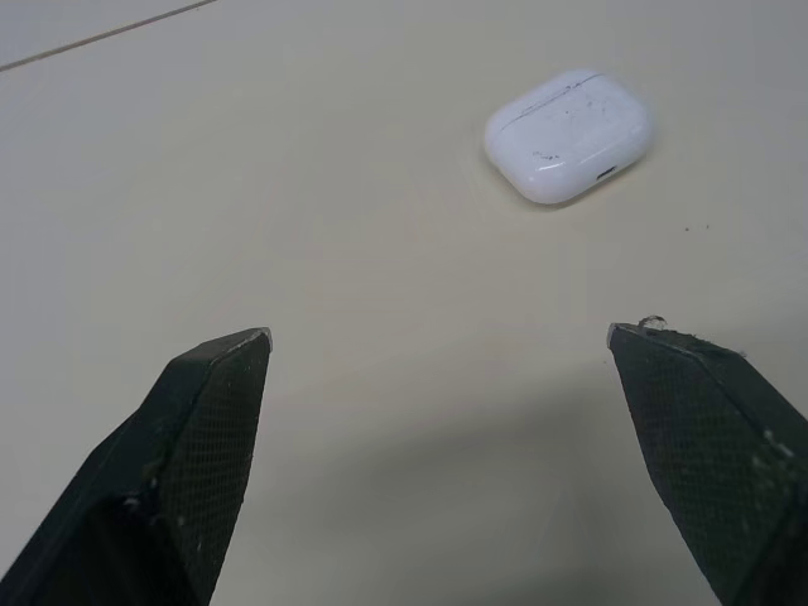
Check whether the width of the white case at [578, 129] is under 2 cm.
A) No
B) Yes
A

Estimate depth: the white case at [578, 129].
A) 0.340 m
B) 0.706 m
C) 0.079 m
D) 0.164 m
D

